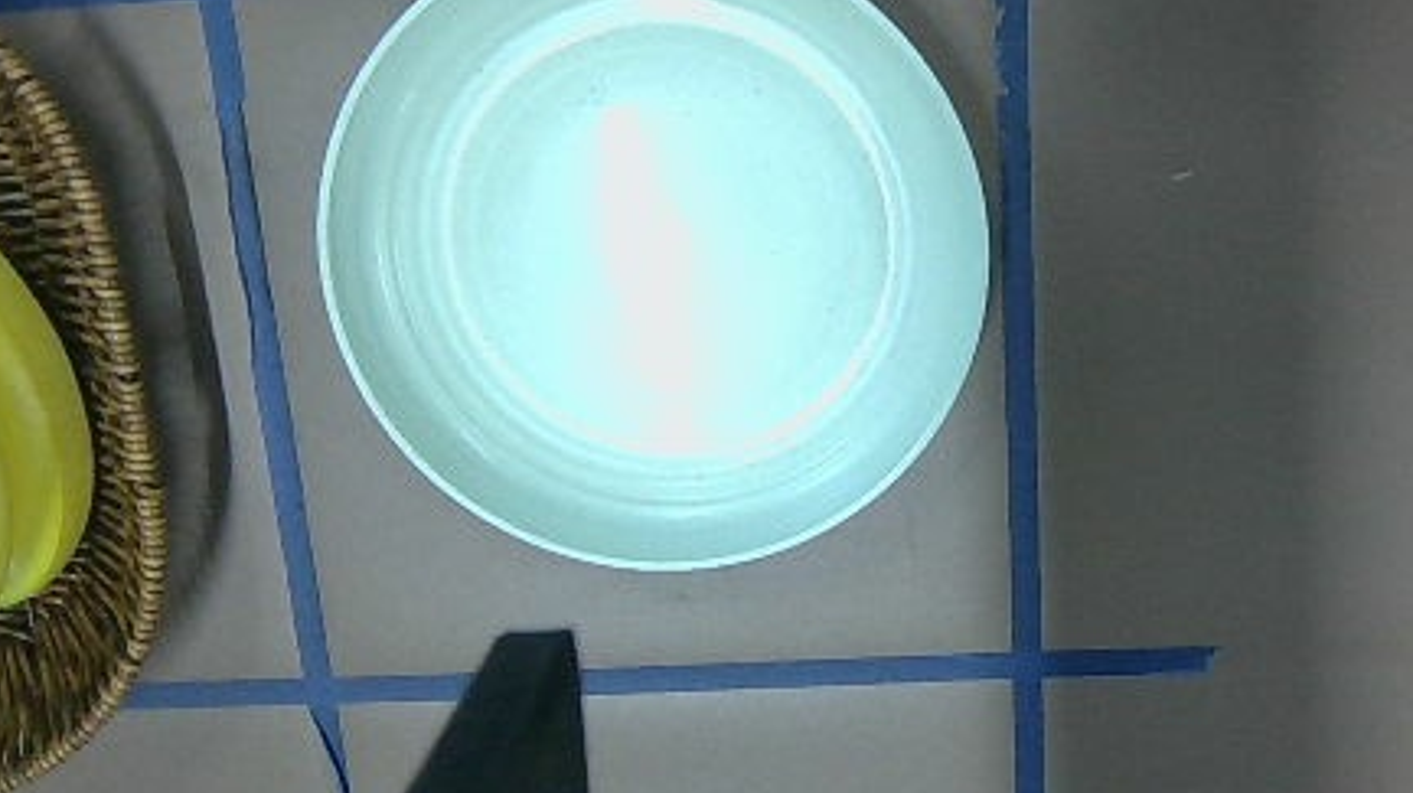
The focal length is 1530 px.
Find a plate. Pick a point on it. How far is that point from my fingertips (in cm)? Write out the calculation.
Where the fingertips would meet: pixel (1035, 670), depth ~ 15.9 cm
Plate: pixel (657, 217), depth ~ 46.5 cm
Forward = object depth - fingertip depth = 46.5 - 15.9 = 30.6 cm
Right of the fingertips ~ -9.3 cm
Down from the fingertips ~ -6.4 cm
Distance = sqrt(forward**2 + right**2 + down**2) = sqrt(30.6**2 + (-9.3)**2 + (-6.4)**2) = 32.6 cm
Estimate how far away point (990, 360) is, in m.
0.484
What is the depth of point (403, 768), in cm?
52.4
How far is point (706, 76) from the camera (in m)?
0.452
